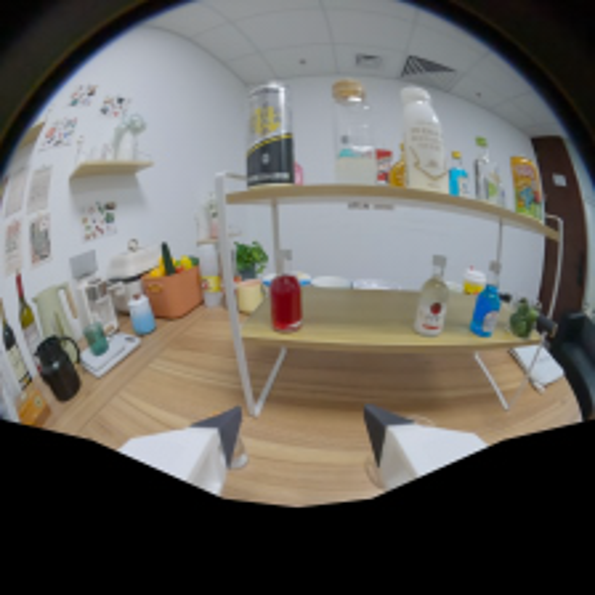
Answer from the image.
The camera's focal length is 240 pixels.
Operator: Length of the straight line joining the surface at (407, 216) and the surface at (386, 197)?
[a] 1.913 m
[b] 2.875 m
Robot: a
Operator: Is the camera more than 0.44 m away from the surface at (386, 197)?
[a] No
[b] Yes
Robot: a
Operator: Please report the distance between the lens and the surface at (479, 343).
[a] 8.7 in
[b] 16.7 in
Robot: a
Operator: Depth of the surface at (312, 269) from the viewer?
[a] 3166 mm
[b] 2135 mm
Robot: b
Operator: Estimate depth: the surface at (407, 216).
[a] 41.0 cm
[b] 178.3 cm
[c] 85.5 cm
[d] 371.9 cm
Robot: b
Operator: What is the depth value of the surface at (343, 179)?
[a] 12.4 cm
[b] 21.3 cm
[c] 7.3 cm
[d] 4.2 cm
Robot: b
